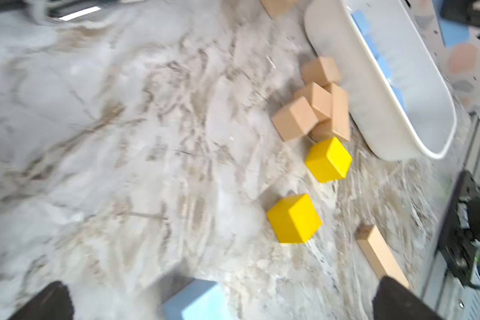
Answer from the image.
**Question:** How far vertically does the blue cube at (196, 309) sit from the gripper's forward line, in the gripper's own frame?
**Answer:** 93 mm down

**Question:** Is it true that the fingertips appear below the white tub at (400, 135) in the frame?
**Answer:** yes

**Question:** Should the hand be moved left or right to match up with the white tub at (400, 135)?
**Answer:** right

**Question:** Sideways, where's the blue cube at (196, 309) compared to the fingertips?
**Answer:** 16 mm left

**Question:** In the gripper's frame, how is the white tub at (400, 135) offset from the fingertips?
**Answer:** 205 mm right; 83 mm down; 244 mm forward

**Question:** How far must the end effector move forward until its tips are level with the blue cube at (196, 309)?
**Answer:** 56 mm

